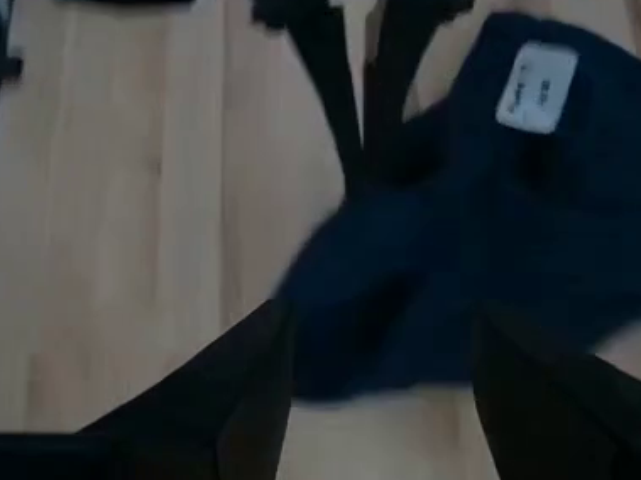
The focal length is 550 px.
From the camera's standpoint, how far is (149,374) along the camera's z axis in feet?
1.138

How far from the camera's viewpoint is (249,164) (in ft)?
1.215

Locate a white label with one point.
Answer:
(538, 90)

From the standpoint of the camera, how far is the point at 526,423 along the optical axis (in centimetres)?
7.9

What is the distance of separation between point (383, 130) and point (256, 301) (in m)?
0.184

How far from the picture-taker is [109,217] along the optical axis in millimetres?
386

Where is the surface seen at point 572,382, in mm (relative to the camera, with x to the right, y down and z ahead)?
(32, 18, 70)

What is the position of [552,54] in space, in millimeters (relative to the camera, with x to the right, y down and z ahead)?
(138, -110, 321)

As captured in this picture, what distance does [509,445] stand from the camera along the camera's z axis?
85 mm

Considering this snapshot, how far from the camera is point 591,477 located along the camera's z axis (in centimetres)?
6.4

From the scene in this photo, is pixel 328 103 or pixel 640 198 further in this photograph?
pixel 640 198

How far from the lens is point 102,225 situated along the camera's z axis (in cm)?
38.5

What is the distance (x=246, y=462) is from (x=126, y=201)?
0.344 metres

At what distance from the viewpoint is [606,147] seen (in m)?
0.307

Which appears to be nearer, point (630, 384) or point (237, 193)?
point (630, 384)

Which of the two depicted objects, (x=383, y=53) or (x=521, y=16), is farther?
(x=521, y=16)

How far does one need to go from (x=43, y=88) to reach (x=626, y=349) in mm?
446

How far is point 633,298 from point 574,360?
9.72 inches
